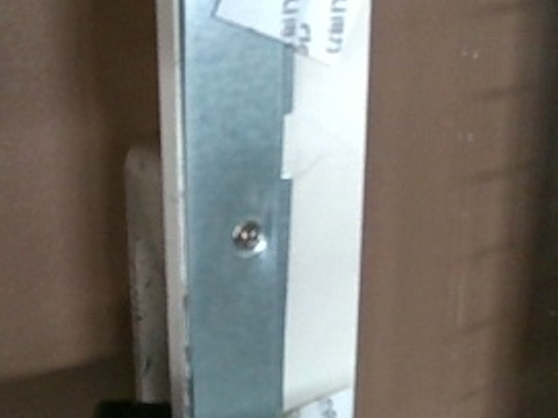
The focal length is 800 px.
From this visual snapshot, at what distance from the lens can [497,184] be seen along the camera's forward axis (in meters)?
0.238

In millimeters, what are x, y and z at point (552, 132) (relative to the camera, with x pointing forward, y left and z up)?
(246, -81, 23)

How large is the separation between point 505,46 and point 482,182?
39 mm

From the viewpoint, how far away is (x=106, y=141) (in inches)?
6.33

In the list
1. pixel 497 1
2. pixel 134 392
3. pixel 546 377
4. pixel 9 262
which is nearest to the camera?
pixel 9 262

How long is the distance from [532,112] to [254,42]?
13.7cm

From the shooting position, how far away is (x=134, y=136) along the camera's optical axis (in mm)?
164

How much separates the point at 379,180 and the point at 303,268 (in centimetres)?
7.1

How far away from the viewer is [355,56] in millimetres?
137

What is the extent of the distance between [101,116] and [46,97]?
0.041ft

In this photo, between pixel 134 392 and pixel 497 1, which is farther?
pixel 497 1

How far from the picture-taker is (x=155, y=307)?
0.157 metres

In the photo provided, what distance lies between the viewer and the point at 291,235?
0.140 m

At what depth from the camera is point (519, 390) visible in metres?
0.274

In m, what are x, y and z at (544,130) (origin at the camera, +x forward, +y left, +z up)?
(0.244, -0.078, 0.024)

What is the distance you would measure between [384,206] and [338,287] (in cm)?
6.7

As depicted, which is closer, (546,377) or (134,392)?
(134,392)

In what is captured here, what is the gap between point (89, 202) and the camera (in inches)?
6.39

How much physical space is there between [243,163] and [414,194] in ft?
0.323

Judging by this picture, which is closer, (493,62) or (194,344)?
(194,344)

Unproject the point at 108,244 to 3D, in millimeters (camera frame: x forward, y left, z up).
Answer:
(168, 37, -7)

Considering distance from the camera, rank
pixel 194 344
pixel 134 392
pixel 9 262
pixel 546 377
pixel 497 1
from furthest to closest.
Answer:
pixel 546 377 > pixel 497 1 > pixel 134 392 > pixel 9 262 > pixel 194 344

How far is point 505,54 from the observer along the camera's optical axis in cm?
22.5
